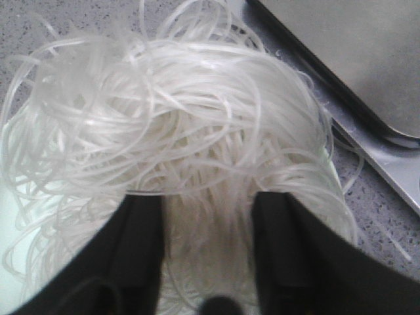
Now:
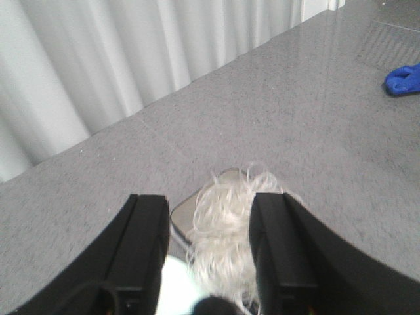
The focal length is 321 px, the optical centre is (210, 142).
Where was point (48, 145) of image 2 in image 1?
out of view
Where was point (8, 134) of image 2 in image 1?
out of view
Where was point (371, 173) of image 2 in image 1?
out of view
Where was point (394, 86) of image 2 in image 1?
out of view
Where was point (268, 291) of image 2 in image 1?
on the gripper
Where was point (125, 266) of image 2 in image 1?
on the gripper
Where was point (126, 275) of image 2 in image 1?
on the gripper
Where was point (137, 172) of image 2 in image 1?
out of view
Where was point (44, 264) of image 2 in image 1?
out of view
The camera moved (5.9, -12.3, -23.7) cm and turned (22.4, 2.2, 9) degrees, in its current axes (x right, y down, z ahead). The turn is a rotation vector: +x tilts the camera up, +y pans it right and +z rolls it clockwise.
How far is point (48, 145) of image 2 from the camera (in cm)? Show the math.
Same point in image 1: out of view, so can't triangulate
Estimated depth: about 64.2 cm
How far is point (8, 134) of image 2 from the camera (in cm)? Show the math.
Same point in image 1: out of view, so can't triangulate
Estimated depth: about 58.1 cm
